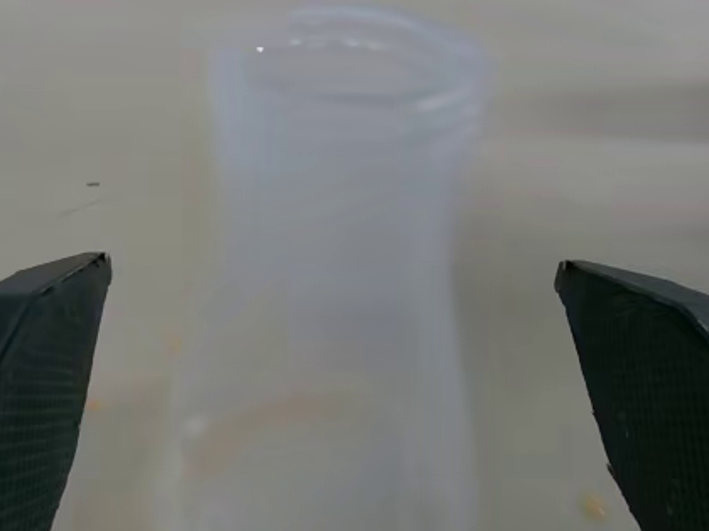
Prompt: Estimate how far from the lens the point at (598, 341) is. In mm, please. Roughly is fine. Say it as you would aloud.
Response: Ninety-five millimetres

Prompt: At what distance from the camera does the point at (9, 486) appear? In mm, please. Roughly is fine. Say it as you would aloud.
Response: Sixty-four millimetres

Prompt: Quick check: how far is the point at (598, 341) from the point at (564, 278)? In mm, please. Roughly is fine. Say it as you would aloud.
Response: Fifteen millimetres

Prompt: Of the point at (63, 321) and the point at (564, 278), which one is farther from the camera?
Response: The point at (564, 278)

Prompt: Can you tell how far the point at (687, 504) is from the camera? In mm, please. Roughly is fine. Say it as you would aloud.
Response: Seventy-five millimetres

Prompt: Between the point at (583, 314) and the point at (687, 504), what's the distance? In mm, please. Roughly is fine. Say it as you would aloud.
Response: Thirty-two millimetres

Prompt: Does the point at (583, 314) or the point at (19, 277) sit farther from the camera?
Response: The point at (583, 314)

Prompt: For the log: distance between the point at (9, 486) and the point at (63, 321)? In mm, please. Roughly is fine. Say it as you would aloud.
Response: Twenty millimetres

